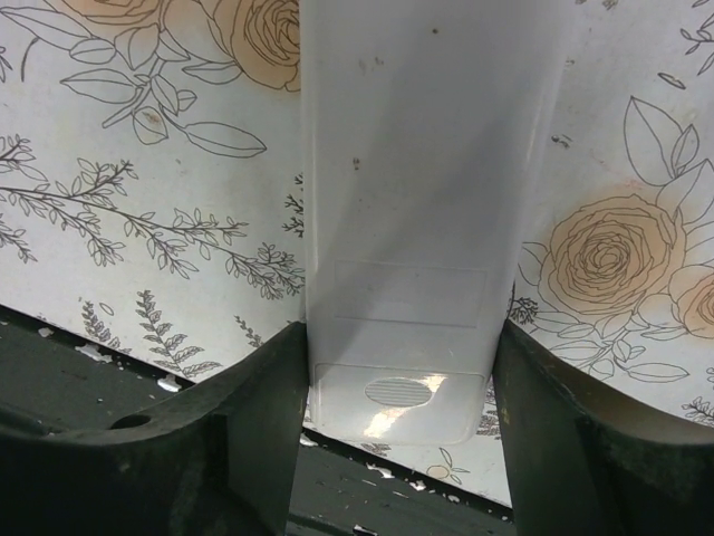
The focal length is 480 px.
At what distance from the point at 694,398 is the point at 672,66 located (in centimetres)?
11.2

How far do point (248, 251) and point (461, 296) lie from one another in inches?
2.47

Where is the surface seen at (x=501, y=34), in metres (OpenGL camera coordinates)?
(0.028, 0.046, -0.092)

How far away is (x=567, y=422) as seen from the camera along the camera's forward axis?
0.07 m

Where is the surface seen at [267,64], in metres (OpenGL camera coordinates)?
(-0.021, 0.048, -0.117)

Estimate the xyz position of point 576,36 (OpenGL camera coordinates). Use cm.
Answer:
(5.0, 5.3, -10.6)

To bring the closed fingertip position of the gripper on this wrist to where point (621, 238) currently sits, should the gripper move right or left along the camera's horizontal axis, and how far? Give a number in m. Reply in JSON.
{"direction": "right", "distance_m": 0.061}

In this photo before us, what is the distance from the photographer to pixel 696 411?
0.514 ft

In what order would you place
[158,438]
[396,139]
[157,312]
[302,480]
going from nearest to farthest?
[158,438] → [396,139] → [157,312] → [302,480]

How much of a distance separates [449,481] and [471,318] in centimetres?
9.3

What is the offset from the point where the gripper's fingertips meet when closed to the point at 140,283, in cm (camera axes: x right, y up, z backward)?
(-7.9, 1.5, -0.3)

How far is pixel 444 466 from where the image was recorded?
0.594 ft

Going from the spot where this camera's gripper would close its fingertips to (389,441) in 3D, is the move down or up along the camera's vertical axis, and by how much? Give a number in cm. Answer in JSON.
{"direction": "down", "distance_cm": 3.5}

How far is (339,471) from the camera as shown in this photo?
18.6 centimetres

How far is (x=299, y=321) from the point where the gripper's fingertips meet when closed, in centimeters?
3.2

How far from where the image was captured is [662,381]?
15.2 cm

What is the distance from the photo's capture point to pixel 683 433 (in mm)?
60

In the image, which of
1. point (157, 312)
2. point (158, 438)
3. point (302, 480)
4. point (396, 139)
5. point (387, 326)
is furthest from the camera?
point (302, 480)

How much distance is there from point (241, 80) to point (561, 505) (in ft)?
0.37

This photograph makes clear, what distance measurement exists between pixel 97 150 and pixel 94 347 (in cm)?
6.9

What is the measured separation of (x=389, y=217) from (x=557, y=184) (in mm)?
48

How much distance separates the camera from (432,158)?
0.344 feet

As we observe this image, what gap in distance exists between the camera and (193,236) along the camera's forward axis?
142mm

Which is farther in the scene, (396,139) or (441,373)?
(441,373)

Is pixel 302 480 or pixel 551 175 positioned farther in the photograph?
pixel 302 480

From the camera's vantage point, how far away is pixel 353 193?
0.11 m

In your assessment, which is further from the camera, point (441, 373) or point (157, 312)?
point (157, 312)
